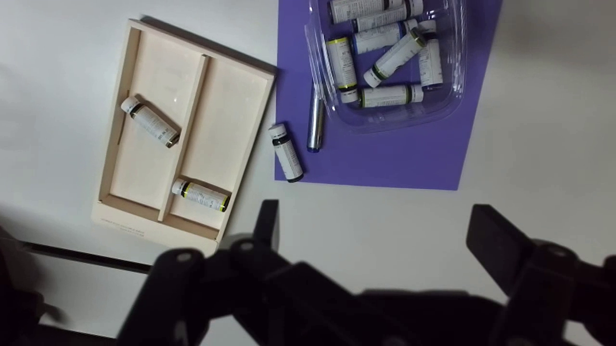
| depth reading for the loose bottle at (x=288, y=156) | 18.2 in |
| depth of the purple mat at (x=408, y=166) | 19.2 in |
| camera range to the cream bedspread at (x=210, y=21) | No cream bedspread visible |
